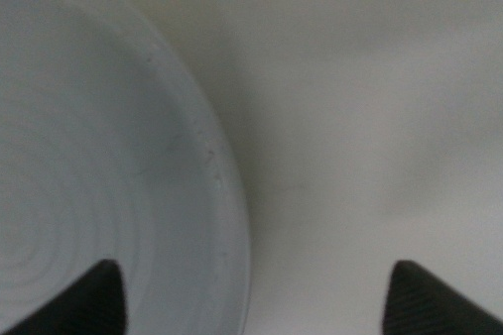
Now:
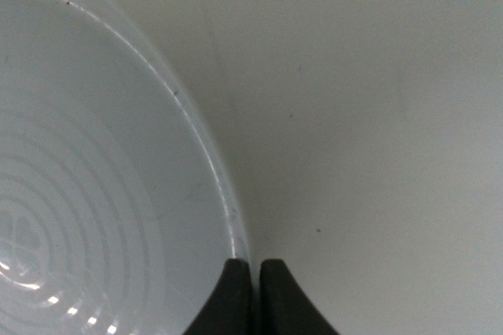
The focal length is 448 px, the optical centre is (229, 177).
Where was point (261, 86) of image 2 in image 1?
out of view
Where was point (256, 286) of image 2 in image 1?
on the gripper
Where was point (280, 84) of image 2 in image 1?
out of view
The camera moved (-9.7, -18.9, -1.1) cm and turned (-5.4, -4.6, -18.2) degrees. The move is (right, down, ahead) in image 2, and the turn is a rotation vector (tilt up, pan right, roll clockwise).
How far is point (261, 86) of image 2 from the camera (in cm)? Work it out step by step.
Same point in image 1: out of view, so can't triangulate
Depth ≈ 14.6 cm
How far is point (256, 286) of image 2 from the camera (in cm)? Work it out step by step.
Same point in image 1: it moves with the camera, so can't triangulate
Depth ≈ 11.5 cm
